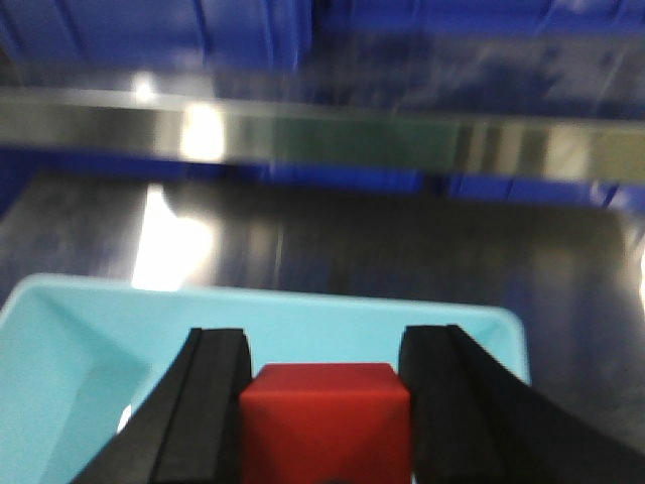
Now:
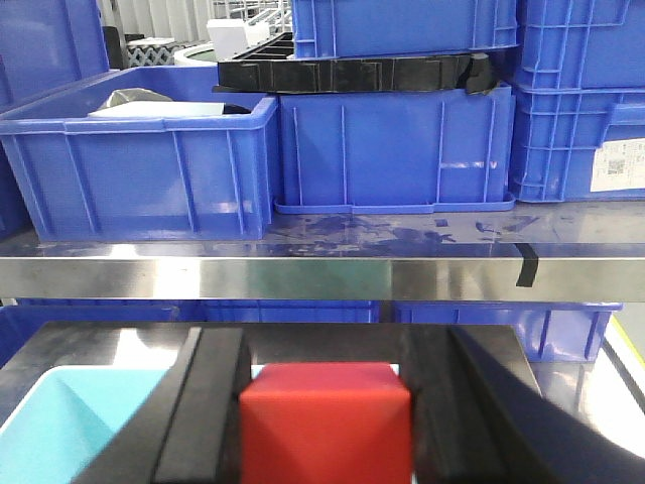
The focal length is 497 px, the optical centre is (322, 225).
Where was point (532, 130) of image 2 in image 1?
out of view
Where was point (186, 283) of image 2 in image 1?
[201, 139]
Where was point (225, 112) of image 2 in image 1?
out of view
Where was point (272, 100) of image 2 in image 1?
out of view
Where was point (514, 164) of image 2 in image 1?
out of view
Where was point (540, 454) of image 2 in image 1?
on the gripper
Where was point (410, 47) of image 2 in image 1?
out of view
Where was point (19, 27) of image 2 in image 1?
out of view
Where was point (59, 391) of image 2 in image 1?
[43, 306]
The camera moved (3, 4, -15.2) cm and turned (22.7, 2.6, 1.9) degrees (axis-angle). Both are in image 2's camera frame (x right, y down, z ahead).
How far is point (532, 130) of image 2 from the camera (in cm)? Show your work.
Match in image 1: out of view, so can't triangulate
Depth ≈ 68.0 cm
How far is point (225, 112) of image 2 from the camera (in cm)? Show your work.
Match in image 1: out of view, so can't triangulate
Depth ≈ 61.9 cm
